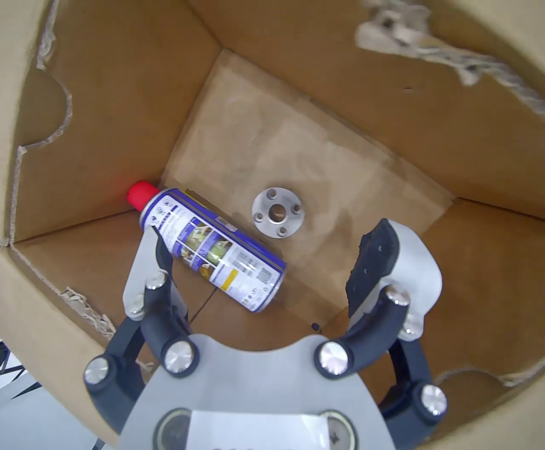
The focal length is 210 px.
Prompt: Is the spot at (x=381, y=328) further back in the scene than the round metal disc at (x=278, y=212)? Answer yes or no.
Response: no

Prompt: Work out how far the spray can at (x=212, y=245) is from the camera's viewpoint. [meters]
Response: 0.203 meters

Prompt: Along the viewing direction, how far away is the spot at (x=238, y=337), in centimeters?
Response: 19.2 centimeters

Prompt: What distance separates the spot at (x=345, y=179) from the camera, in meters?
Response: 0.212 meters

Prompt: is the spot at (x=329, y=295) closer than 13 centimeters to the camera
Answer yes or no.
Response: no

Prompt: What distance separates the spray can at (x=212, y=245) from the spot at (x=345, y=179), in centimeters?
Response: 15.3 centimeters

